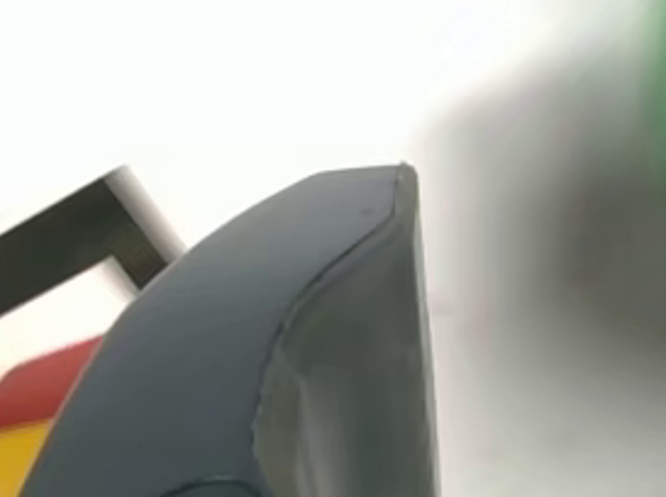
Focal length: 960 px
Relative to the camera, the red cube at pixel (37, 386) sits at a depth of 23.8 centimeters.
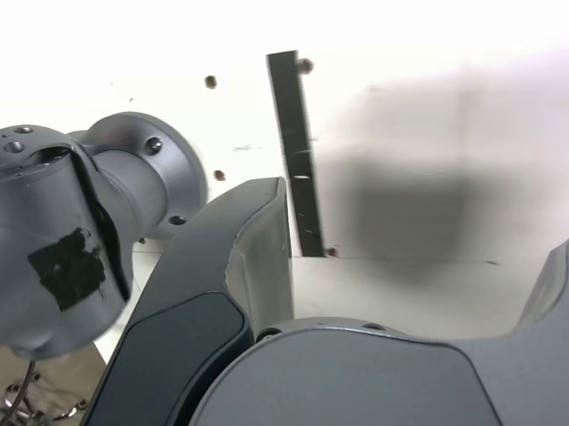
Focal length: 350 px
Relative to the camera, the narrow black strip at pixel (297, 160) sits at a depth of 23.8 centimeters.
